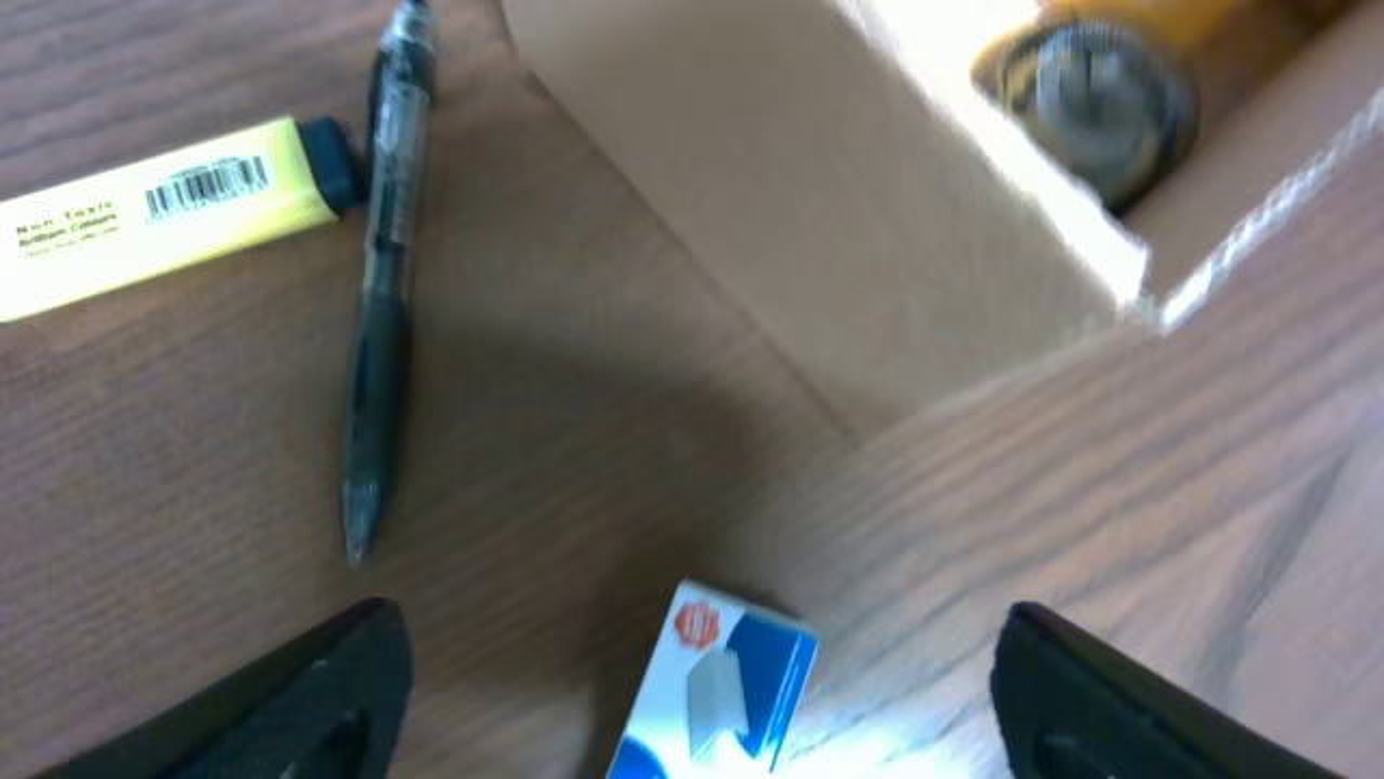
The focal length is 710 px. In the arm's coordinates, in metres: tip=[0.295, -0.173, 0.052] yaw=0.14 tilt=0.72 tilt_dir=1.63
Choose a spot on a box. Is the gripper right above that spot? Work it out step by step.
Box: pixel (732, 650)
Where the gripper would land: (676, 619)
Error right in the image ≈ 0.011 m
Error up in the image ≈ -0.006 m
Image right, in the arm's axes = (cos(yaw), sin(yaw)) = (cos(0.14), sin(0.14)) = (0.990, 0.140)
Image up, in the arm's axes = (-sin(yaw), cos(yaw)) = (-0.140, 0.990)
Move = error right * image right + error up * image up = 0.011 * (0.990, 0.140) + (-0.006) * (-0.140, 0.990) = (0.012, -0.004) m
New position = tip + move = (0.295, -0.173) + (0.012, -0.004) = (0.307, -0.177) m
Distance to move = sqrt(0.012^2 + (-0.004)^2) = 0.013 m
Lined up (within 0.02 m)? 0.013 < 0.02, so yes
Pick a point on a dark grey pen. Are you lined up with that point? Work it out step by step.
Dark grey pen: pixel (401, 85)
Where the gripper would land: (676, 619)
Error right in the image ≈ -0.069 m
Error up in the image ≈ 0.125 m
Image right, in the arm's axes = (cos(yaw), sin(yaw)) = (cos(0.14), sin(0.14)) = (0.990, 0.140)
Image up, in the arm's axes = (-sin(yaw), cos(yaw)) = (-0.140, 0.990)
Move = error right * image right + error up * image up = -0.069 * (0.990, 0.140) + 0.125 * (-0.140, 0.990) = (-0.086, 0.114) m
New position = tip + move = (0.295, -0.173) + (-0.086, 0.114) = (0.209, -0.059) m
Distance to move = sqrt((-0.086)^2 + 0.114^2) = 0.143 m
Lined up (within 0.02 m)? 0.143 >= 0.02, so no
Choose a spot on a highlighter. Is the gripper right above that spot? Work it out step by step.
Highlighter: pixel (141, 219)
Where the gripper would land: (676, 619)
Error right in the image ≈ -0.120 m
Error up in the image ≈ 0.083 m
Image right, in the arm's axes = (cos(yaw), sin(yaw)) = (cos(0.14), sin(0.14)) = (0.990, 0.140)
Image up, in the arm's axes = (-sin(yaw), cos(yaw)) = (-0.140, 0.990)
Move = error right * image right + error up * image up = -0.120 * (0.990, 0.140) + 0.083 * (-0.140, 0.990) = (-0.130, 0.065) m
New position = tip + move = (0.295, -0.173) + (-0.130, 0.065) = (0.165, -0.108) m
Distance to move = sqrt((-0.130)^2 + 0.065^2) = 0.145 m
Lined up (within 0.02 m)? 0.145 >= 0.02, so no
